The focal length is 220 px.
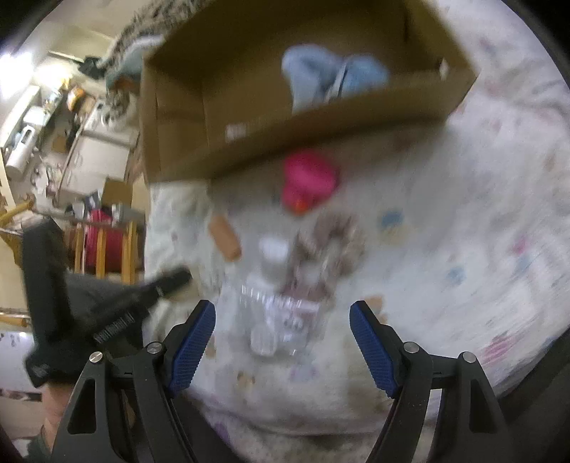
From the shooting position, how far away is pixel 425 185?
0.13 m

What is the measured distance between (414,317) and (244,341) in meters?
0.14

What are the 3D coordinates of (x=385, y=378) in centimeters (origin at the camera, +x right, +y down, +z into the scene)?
(3.9, 5.0, 6.6)

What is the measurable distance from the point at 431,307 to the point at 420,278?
0.02 m

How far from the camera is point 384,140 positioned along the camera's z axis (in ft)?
0.49

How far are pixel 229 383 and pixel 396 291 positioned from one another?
172mm

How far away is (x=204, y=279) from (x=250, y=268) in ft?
0.22

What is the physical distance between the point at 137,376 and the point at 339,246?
0.15 m

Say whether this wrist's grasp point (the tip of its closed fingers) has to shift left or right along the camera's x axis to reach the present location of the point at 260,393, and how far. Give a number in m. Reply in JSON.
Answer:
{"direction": "left", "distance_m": 0.021}

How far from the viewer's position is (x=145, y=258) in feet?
1.03

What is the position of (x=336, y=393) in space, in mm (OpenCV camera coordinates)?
(36, 100, 123)

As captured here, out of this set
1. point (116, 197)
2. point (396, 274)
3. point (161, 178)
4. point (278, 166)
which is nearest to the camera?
point (396, 274)

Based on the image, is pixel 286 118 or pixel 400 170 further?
pixel 400 170

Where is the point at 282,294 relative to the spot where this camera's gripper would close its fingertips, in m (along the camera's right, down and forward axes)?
(-0.002, 0.003, 0.053)

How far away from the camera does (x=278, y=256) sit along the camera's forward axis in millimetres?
193

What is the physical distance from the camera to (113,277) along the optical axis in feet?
4.31

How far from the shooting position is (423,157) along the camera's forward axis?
5.11 inches

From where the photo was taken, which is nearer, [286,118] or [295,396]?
[286,118]

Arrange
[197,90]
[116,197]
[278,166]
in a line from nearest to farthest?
1. [278,166]
2. [197,90]
3. [116,197]

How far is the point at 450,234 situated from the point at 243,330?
0.19 meters

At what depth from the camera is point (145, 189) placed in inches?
62.33

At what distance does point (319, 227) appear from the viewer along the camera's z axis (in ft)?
0.54

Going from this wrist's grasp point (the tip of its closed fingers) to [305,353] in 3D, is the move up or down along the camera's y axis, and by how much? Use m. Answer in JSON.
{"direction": "down", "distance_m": 0.043}

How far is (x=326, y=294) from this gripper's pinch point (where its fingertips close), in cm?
4.4

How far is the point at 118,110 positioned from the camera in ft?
1.91

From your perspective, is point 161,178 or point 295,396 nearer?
point 295,396

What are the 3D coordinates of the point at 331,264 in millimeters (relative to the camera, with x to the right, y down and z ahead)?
(37, 13, 164)
